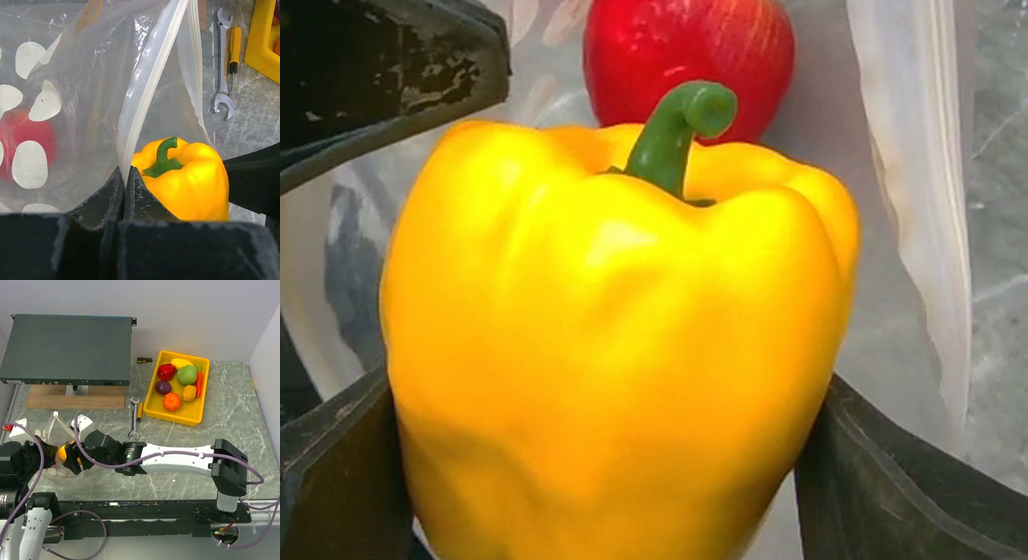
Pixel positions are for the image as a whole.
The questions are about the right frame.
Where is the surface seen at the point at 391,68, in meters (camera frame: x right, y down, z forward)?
(-0.039, -0.032, 0.118)

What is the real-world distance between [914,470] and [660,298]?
3.6 cm

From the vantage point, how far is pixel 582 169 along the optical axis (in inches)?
4.25

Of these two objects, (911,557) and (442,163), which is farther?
(442,163)

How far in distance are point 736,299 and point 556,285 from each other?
2.3 cm

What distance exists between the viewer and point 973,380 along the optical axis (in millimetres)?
288

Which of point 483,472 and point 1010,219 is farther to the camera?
point 1010,219

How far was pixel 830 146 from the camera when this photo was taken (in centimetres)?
32.4

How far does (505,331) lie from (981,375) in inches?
9.10

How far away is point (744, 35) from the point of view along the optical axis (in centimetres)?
26.8

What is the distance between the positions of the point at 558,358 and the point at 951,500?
0.158 feet

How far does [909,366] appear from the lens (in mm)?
296

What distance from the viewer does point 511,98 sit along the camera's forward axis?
1.244ft

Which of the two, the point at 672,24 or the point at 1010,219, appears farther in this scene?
the point at 1010,219

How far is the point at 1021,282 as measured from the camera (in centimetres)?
29.0

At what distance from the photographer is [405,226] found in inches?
4.41

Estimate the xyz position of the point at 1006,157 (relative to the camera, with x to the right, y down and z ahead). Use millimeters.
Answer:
(132, -46, 300)
